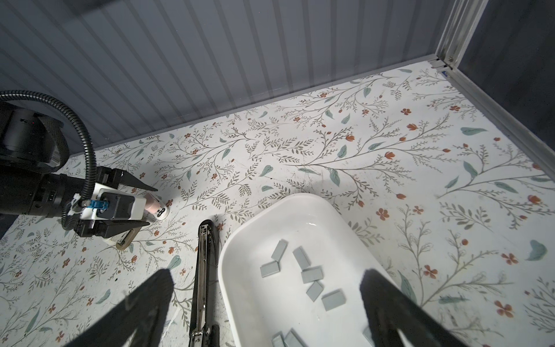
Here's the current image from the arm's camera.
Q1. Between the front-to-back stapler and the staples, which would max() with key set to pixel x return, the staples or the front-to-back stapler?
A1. The staples

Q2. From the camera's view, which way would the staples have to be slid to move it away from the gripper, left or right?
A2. Right

